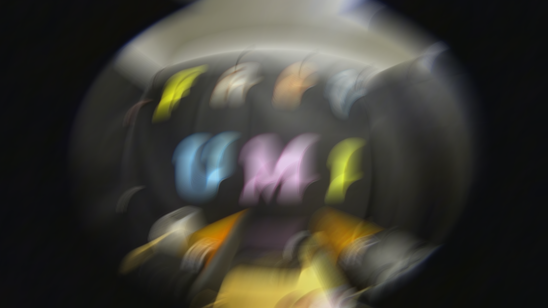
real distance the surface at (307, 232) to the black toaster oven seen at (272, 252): 502 mm.
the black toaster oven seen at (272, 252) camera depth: 334 mm.
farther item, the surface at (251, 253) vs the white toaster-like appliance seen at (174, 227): The white toaster-like appliance seen at (174, 227).
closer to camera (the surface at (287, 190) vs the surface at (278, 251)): The surface at (278, 251).
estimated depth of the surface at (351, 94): 838 mm.
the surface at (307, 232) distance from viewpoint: 750 mm.
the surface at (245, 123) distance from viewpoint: 746 mm.
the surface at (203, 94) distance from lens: 719 mm.
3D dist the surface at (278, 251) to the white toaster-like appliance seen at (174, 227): 492 mm.
